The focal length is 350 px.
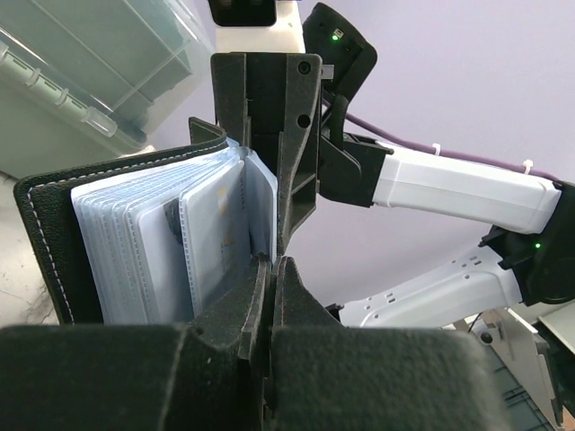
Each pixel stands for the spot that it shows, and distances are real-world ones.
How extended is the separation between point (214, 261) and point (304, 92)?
0.120m

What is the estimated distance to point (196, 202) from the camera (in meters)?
0.117

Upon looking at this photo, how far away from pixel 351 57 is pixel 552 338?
309.5 cm

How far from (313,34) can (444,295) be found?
0.972ft

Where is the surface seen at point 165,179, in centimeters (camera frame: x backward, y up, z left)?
(-12.5, 1.4, 4.4)

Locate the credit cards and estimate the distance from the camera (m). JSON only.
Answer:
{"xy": [211, 225], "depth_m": 0.127}

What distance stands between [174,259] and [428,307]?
0.344m

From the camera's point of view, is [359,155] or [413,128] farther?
[413,128]

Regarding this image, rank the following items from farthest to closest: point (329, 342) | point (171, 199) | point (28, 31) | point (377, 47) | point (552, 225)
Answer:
point (377, 47), point (552, 225), point (28, 31), point (171, 199), point (329, 342)

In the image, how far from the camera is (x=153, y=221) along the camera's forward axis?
0.108 m

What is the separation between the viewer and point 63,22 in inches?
9.30

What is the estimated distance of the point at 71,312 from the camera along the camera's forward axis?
0.114 m

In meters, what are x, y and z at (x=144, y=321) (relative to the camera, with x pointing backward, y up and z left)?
(-0.117, -0.034, 0.049)

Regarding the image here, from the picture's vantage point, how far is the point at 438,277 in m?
0.403

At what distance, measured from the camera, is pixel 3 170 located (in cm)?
30.3

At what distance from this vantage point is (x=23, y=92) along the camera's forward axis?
0.803ft

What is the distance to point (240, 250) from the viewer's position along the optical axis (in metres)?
0.148

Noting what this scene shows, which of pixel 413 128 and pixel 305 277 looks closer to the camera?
pixel 413 128
